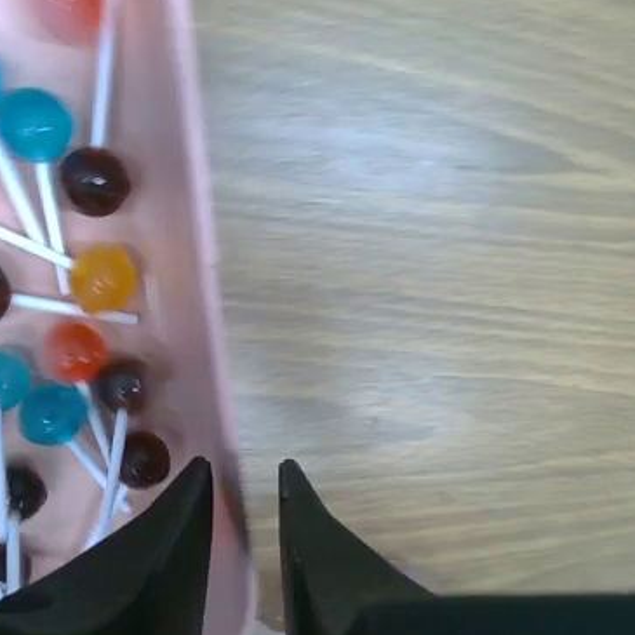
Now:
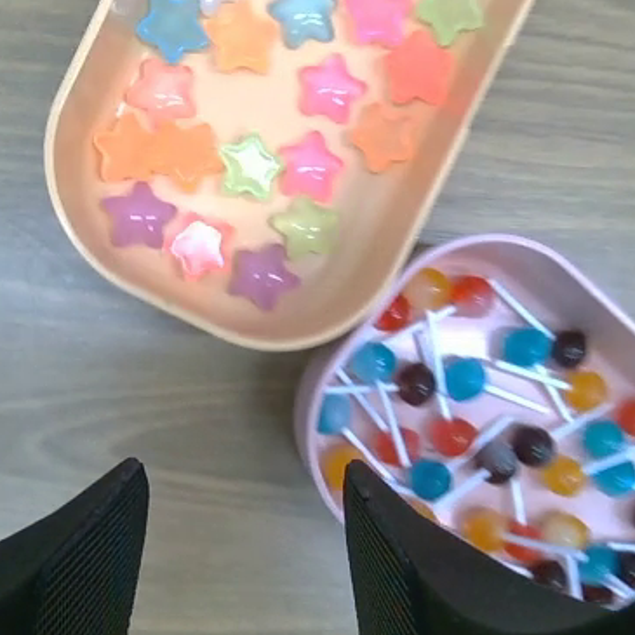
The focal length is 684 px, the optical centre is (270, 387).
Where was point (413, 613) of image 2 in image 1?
on the gripper
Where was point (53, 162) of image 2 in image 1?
out of view
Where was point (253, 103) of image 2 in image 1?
out of view
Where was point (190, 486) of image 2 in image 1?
out of view
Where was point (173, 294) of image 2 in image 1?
out of view
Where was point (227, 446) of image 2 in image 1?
out of view
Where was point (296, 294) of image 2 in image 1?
out of view
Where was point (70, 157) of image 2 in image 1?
out of view
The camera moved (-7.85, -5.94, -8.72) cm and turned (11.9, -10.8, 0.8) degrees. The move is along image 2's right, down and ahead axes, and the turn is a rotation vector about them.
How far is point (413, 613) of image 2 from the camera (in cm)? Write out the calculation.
Same point in image 1: it moves with the camera, so can't triangulate
Depth by eye ~ 7.1 cm
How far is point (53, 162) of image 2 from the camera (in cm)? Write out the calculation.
Same point in image 1: out of view, so can't triangulate
Depth by eye ~ 17.6 cm
